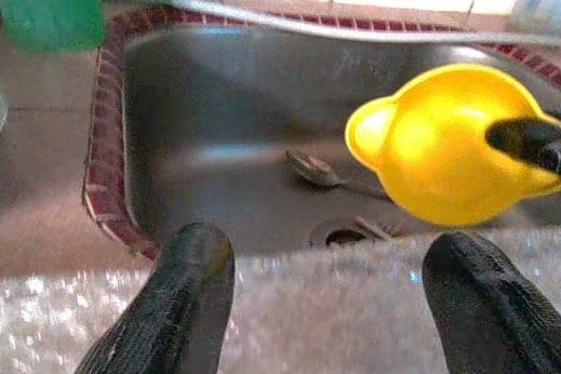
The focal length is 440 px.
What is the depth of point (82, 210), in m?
0.175
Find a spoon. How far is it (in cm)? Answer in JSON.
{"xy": [310, 169], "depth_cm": 49.4}
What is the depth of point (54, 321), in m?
0.117
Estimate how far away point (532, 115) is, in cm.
26.6
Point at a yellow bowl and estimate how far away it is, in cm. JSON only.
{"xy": [418, 136], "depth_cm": 31.3}
